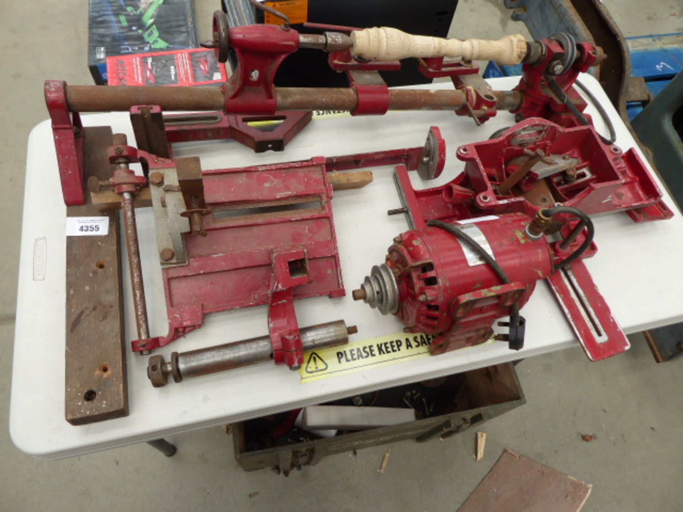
how long the green metal box at (466, 414) is?
A: 64.5 centimetres
B: 115.2 centimetres
Answer: A
Of the wooden plank at (95, 307) and the green metal box at (466, 414), which has the smaller depth?
A: the wooden plank
B: the green metal box
Answer: A
Distance from camera: which is greater, the red electric motor or the steel shaft at (285, 99)?
A: the steel shaft
B: the red electric motor
Answer: A
Tell me if the wooden plank at (95, 307) would slide into a 5 centimetres opening without touching the sides.
A: Yes
B: No
Answer: B
Test: the red electric motor width greater than 40 centimetres?
A: Yes
B: No
Answer: B
The steel shaft at (285, 99) width?
A: 6.3 centimetres
B: 3.6 centimetres
Answer: B
What is the maximum extent of the red electric motor?
A: 130.5 centimetres
B: 64.4 centimetres
C: 15.7 centimetres
D: 31.7 centimetres
Answer: D
